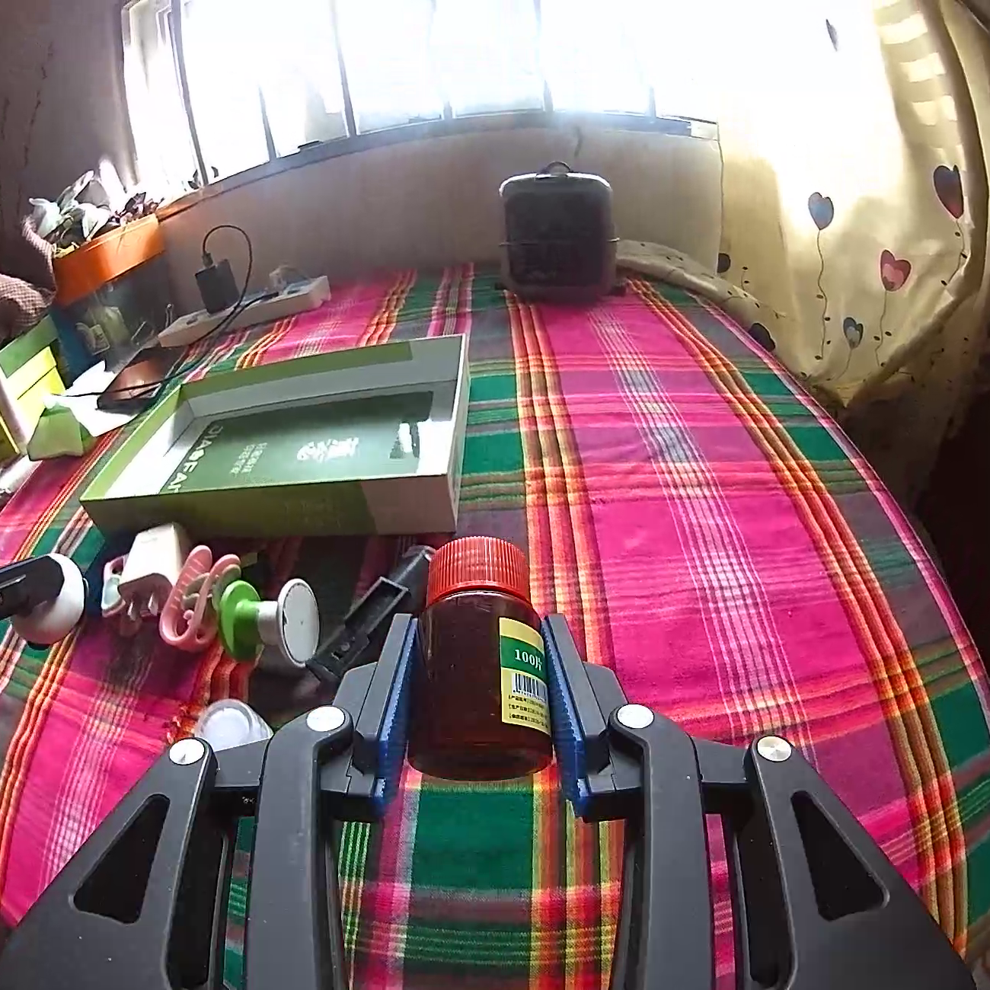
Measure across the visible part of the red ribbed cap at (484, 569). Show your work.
Physical size ≈ 2.5 cm
Edge pixels: (428, 572), (527, 567)
Size in pixels = √((527 − 428)² + (572 − 567)²) = 99 px
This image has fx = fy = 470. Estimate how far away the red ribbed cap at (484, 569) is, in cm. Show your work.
Distance from the camera = focal length × physical size / size in pixels = 470 × 2.5 / 99 = 11.9 cm
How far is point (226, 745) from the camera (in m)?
0.132
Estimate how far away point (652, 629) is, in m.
0.168
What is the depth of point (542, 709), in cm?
9.0
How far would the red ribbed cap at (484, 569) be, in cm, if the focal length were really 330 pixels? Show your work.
Distance from the camera = focal length × physical size / size in pixels = 330 × 2.5 / 99 = 8.3 cm
